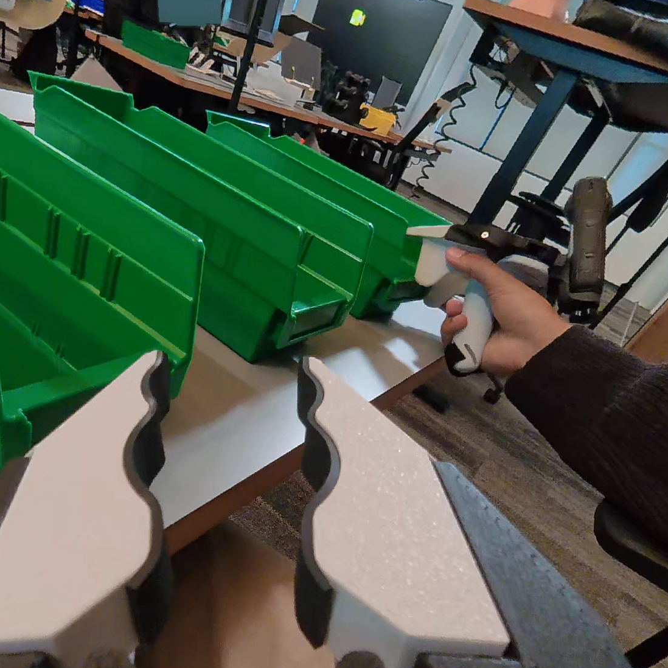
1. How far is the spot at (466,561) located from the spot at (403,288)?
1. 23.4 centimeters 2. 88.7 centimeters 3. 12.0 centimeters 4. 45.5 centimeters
4. 45.5 centimeters
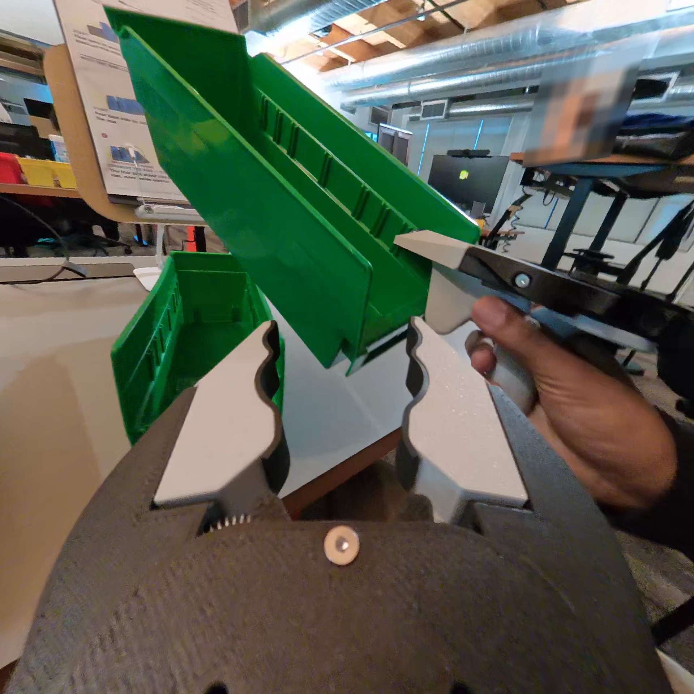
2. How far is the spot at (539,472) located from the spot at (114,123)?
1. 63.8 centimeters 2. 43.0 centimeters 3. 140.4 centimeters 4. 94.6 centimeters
1. 63.8 centimeters
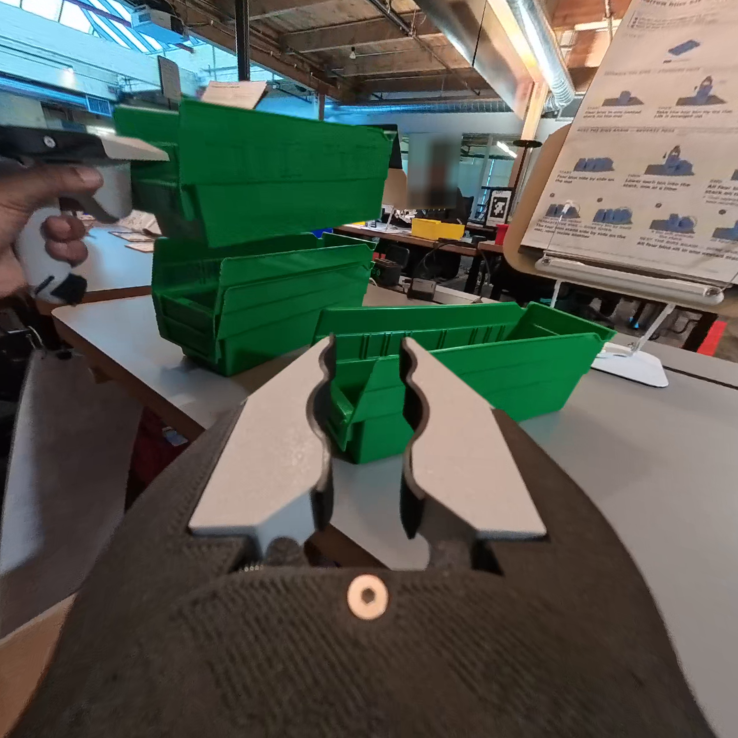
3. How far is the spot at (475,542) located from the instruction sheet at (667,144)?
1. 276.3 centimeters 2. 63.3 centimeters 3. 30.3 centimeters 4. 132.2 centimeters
2. 63.3 centimeters
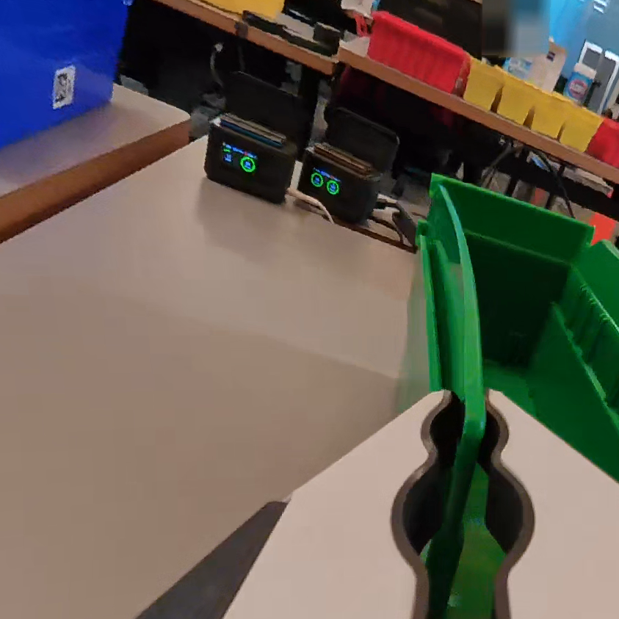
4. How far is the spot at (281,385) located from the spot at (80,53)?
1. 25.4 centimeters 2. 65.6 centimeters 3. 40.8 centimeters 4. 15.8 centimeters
3. 40.8 centimeters
